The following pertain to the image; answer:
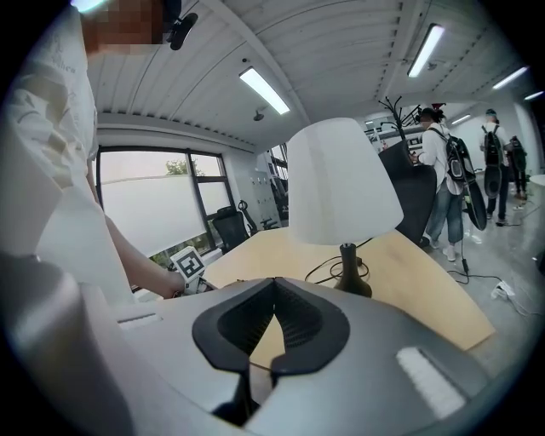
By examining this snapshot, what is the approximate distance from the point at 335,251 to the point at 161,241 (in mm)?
2471

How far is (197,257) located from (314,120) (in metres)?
4.05

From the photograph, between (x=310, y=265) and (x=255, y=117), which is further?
(x=255, y=117)

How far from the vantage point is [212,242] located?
2.49m

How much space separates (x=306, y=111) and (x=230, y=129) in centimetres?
183.3

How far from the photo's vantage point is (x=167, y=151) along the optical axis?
1892 mm

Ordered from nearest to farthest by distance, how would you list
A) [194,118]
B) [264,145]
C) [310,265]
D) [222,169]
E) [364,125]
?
1. [310,265]
2. [194,118]
3. [222,169]
4. [264,145]
5. [364,125]

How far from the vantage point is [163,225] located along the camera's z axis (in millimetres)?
1777

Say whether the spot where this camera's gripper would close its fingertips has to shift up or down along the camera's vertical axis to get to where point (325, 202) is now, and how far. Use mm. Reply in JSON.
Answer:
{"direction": "up", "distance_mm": 69}

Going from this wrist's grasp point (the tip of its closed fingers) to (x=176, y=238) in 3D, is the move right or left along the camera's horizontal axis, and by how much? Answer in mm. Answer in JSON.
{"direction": "left", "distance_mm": 1738}

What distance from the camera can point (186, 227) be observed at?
84.14 inches

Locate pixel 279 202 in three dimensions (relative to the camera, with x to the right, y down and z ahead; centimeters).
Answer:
(16.7, -41.4, 404.2)

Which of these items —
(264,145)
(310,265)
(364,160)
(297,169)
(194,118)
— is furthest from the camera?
(264,145)

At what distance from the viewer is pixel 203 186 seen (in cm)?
257.6

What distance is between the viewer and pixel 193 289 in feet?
0.83

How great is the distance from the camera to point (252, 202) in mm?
2862

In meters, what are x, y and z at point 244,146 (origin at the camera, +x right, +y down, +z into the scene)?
(-0.853, -1.970, 3.397)

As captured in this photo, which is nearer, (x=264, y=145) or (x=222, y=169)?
(x=222, y=169)

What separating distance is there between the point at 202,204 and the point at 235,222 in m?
1.01

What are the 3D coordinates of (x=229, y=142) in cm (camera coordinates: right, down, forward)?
(-111.9, -180.9, 285.6)

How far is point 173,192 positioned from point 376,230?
277.0cm

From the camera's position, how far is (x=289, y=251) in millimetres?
629

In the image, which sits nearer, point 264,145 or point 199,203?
point 199,203

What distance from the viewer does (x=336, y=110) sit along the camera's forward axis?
2601 mm

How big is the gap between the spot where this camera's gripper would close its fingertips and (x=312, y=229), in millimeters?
90

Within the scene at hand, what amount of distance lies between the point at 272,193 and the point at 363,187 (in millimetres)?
3812

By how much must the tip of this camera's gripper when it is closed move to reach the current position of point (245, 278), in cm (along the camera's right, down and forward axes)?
(-10.8, 20.2, 37.0)
